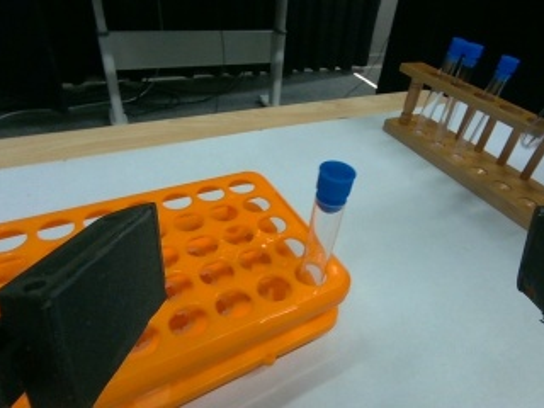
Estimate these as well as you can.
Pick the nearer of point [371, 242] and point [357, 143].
Point [371, 242]

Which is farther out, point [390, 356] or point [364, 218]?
Point [364, 218]

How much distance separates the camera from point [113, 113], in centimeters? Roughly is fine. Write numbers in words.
One hundred sixty-three centimetres

